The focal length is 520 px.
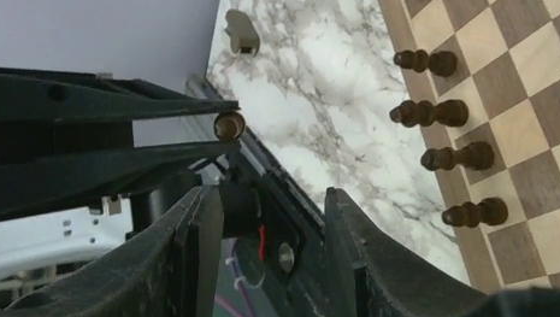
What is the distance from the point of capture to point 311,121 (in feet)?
1.721

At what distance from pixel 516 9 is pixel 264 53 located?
1.161ft

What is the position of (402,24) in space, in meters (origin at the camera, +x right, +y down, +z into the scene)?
(0.088, -0.096, 0.367)

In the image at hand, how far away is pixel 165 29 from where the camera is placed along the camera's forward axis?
0.757m

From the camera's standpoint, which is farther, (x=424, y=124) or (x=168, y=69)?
(x=168, y=69)

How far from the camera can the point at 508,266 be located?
303 millimetres

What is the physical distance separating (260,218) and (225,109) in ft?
1.222

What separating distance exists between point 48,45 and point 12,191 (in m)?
0.535

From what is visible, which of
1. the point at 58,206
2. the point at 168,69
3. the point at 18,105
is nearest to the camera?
the point at 18,105

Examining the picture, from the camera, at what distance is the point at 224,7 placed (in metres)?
0.700

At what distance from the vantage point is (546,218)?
0.918ft

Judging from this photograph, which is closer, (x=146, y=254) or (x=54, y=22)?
(x=146, y=254)

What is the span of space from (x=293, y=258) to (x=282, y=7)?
0.269 metres

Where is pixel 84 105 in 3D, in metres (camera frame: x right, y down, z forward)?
(-0.088, -0.024, 0.237)

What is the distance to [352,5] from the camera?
1.503 feet

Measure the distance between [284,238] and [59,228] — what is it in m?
0.229

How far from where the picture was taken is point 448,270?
37.6 centimetres

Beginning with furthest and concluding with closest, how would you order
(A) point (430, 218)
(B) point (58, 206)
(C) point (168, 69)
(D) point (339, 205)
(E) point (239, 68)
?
1. (C) point (168, 69)
2. (E) point (239, 68)
3. (A) point (430, 218)
4. (B) point (58, 206)
5. (D) point (339, 205)

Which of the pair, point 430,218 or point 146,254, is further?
point 430,218

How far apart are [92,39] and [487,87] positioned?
22.61 inches

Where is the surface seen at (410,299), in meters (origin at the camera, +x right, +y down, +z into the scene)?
(0.017, 0.018, 0.069)

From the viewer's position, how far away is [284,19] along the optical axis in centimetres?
56.1

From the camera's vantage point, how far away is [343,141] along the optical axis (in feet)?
1.566
